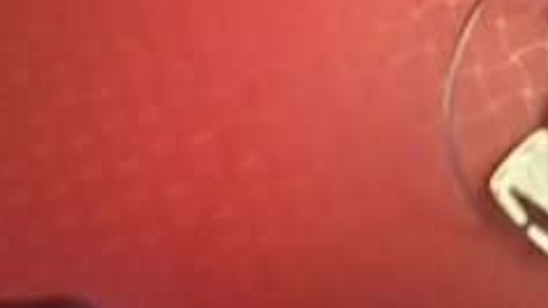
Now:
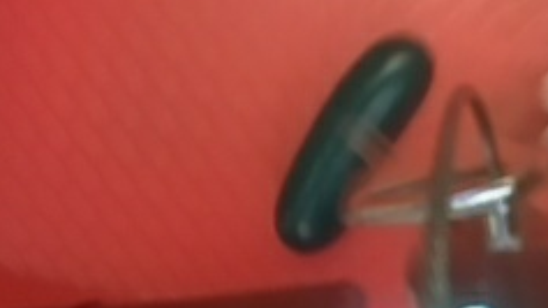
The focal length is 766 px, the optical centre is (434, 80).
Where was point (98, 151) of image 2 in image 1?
out of view
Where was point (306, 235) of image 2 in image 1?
out of view
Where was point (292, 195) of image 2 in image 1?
out of view
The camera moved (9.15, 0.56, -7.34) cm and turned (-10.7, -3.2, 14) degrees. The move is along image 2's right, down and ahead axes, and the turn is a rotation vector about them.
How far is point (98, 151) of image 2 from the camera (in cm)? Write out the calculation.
In image 1: out of view, so can't triangulate
Estimated depth ≈ 23.9 cm
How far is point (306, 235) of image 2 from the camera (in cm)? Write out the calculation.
In image 1: out of view, so can't triangulate
Estimated depth ≈ 22.5 cm
